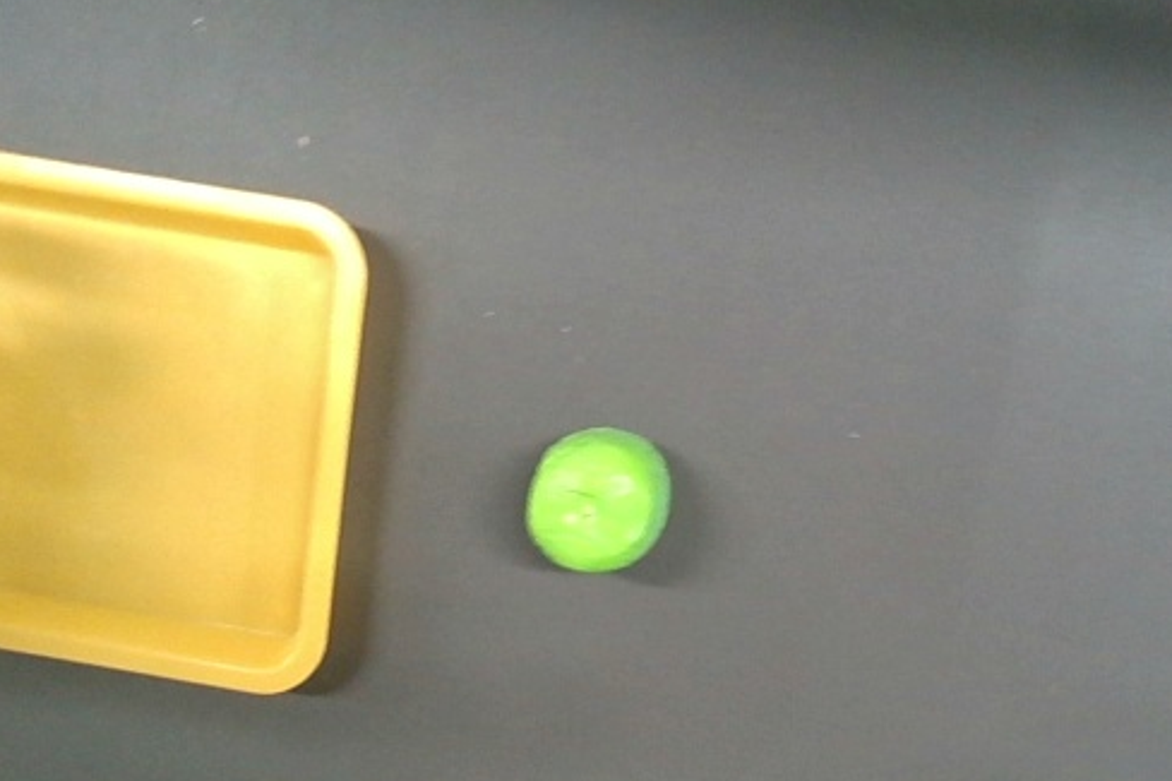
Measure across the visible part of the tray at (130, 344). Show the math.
True size ≈ 26.7 cm
Edge pixels: (83, 661), (137, 176)
Size in the image = √((137 - 83)² + (661 - 176)²) = 488 px
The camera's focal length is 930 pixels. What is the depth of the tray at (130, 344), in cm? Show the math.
Distance from the camera = focal length · true size / size in the image = 930 · 26.7 / 488 = 50.9 cm
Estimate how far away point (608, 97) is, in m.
0.484
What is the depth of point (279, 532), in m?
0.523
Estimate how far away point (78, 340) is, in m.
0.512
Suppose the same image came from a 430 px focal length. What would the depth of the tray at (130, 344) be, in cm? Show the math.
Distance from the camera = focal length · true size / size in the image = 430 · 26.7 / 488 = 23.5 cm
